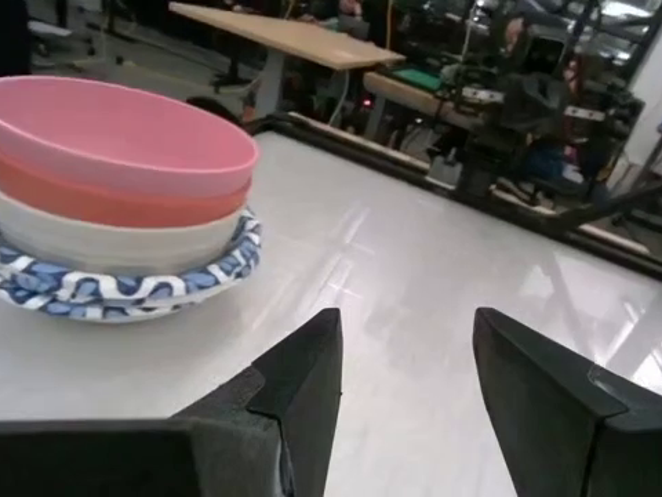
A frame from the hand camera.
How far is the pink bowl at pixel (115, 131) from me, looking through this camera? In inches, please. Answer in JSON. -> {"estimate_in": 13.8}
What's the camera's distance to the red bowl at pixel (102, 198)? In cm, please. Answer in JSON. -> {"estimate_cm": 23.8}
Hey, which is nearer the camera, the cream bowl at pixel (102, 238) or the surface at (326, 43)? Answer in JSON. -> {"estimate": "cream bowl at pixel (102, 238)"}
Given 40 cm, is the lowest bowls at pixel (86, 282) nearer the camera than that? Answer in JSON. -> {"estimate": true}
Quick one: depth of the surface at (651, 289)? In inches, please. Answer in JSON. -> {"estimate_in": 25.6}
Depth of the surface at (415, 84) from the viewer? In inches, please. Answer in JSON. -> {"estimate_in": 88.5}
